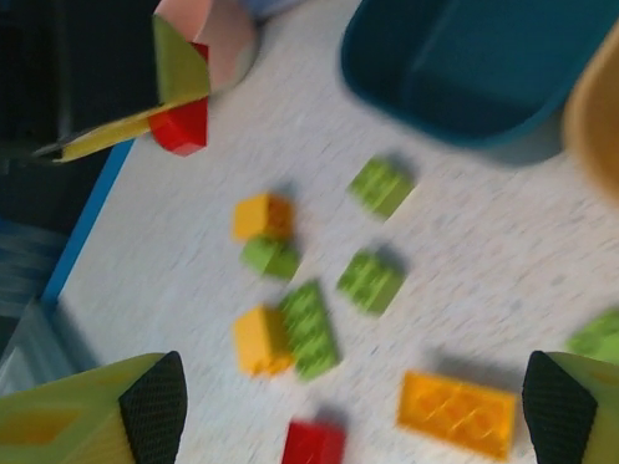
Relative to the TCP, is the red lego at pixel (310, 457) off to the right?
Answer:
Nope.
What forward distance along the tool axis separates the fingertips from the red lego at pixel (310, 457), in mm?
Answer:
127 millimetres.
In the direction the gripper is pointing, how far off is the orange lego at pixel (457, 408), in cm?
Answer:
11.1 centimetres.
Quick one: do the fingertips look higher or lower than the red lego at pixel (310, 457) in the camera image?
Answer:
Higher.
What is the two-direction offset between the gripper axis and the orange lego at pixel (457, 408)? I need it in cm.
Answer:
5.6 centimetres right / 14.1 centimetres down.
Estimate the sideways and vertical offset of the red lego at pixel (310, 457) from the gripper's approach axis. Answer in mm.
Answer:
24 millimetres left / 202 millimetres down.
